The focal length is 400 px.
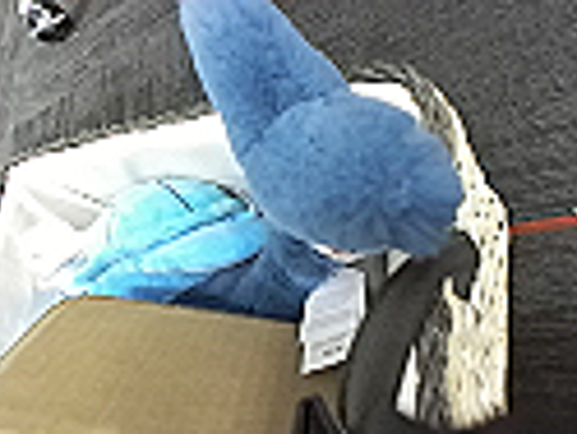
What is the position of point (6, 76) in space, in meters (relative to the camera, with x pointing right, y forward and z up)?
(-0.665, 0.919, 0.333)

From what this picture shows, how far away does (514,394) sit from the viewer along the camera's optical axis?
0.877ft

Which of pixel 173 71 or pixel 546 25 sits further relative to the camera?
pixel 173 71

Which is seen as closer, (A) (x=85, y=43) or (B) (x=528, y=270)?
(B) (x=528, y=270)

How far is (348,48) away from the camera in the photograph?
399mm

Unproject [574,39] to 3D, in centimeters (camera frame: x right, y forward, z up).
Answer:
(20.3, 29.4, 12.6)

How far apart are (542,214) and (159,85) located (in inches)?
19.30

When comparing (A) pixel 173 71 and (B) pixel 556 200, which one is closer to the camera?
(B) pixel 556 200

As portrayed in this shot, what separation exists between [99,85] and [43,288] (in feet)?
1.335

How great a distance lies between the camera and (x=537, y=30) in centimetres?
30.9

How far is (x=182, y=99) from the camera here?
20.79 inches

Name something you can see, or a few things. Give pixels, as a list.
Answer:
- cardboard box (126, 371)
- darker blue plush (334, 150)
- basket (477, 233)

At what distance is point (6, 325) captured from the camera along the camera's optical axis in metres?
0.367

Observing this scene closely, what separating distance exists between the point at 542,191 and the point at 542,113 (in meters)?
0.058

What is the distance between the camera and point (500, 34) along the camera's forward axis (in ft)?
1.059

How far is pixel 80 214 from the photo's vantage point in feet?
1.246

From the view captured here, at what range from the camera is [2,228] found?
0.363 metres

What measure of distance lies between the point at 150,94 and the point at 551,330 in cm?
54.1
